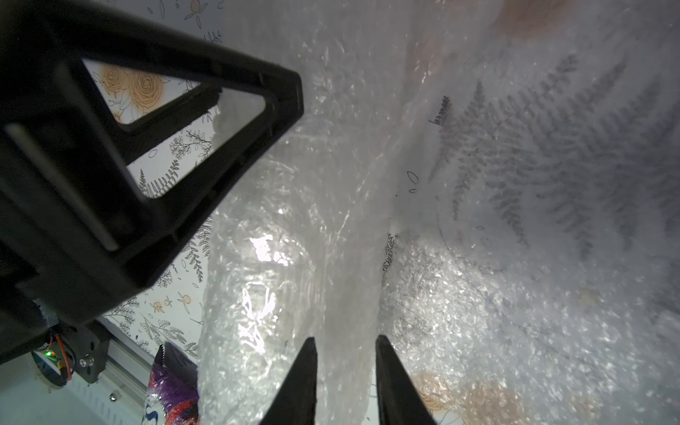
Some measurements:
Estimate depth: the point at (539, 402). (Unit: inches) approx. 6.0 in
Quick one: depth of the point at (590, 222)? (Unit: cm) approx. 13.3 cm
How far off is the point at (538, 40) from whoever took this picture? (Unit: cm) approx. 13.0 cm
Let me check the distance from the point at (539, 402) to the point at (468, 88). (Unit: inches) approx. 7.5 in
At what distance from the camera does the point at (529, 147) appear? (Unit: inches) approx. 5.4 in
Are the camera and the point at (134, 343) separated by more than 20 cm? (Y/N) Y
